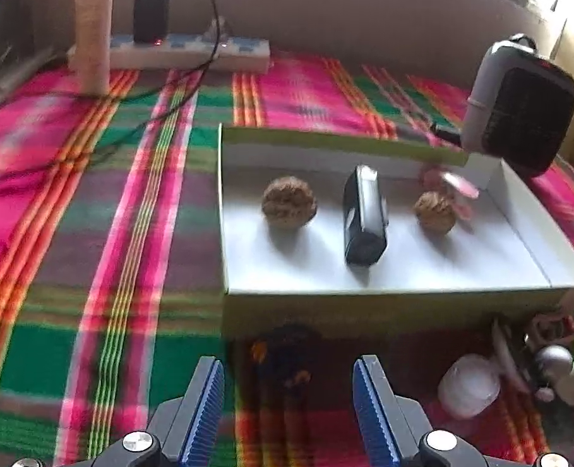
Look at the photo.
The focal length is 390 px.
<question>Quick one: the spot at pixel x=53, y=321 nearer the lens than the spot at pixel x=345, y=165?</question>
<answer>Yep</answer>
<question>Determine whether the spot at pixel x=414, y=256 is positioned at a distance of less than 49 cm from the camera.</question>
<answer>Yep</answer>
<question>What is the depth value of the spot at pixel x=302, y=122? Use cm.</question>
<answer>35.5 cm</answer>
<question>How far away from the viewer does the spot at pixel x=23, y=403 sit? Use cm.</question>
<answer>12.9 cm</answer>
<question>The spot at pixel x=210, y=301 — depth? Use cm.</question>
<answer>18.9 cm</answer>
